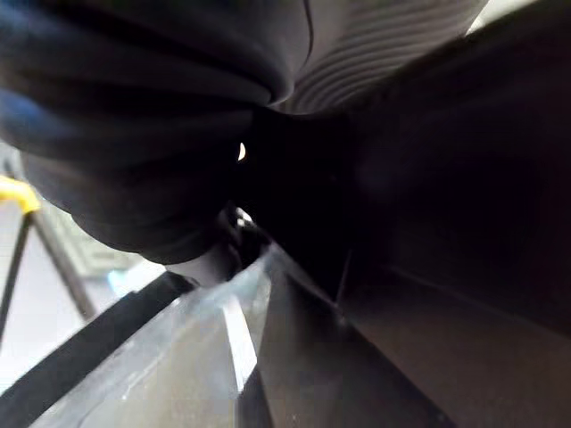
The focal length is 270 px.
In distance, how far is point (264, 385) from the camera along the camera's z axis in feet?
0.210

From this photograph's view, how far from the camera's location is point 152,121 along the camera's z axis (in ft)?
0.145

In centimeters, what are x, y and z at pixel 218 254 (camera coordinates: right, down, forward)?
(-1.7, 0.9, 7.8)

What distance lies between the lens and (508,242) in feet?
0.240

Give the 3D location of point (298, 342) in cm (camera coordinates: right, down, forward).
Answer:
(0.5, 3.1, 7.1)

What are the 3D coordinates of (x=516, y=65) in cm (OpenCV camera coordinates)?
(5.6, -3.8, 6.3)

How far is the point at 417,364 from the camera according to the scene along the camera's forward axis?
6.6 centimetres

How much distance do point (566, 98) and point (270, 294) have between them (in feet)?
0.283

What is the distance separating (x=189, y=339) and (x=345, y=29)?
0.286 ft

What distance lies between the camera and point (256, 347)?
0.232 feet

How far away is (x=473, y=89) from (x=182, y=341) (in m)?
0.103

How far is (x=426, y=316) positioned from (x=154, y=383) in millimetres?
74

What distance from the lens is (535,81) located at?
0.202ft

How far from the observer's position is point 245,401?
0.203ft

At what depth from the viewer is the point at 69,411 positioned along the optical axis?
7.3 cm

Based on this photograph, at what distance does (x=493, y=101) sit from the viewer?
0.223 feet

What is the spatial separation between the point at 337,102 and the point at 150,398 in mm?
104

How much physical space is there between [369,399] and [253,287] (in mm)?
42
